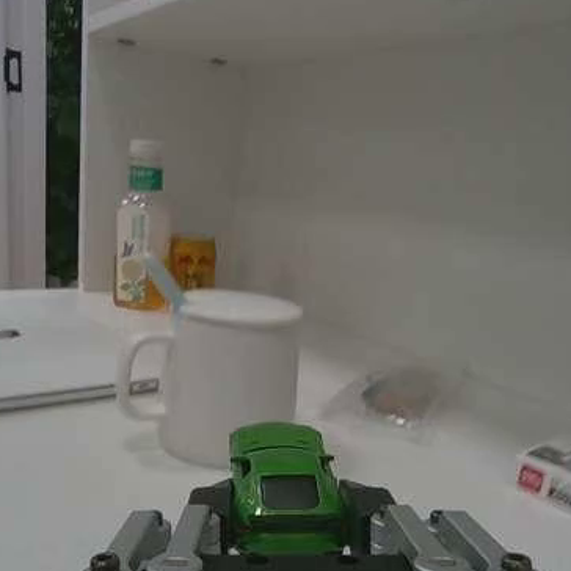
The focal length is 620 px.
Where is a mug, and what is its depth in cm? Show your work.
Pixel: (223, 372)
Opposite edges: (126, 347), (295, 397)
Size in pixels = √((295 − 126)² + (397 − 347)²) = 176 px
Physical size ≈ 11.0 cm
Depth = focal length × physical size ÷ size in pixels = 620 × 11.0 ÷ 176 = 38.8 cm
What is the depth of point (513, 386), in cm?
58.8
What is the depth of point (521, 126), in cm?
55.8
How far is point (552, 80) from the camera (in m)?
0.530
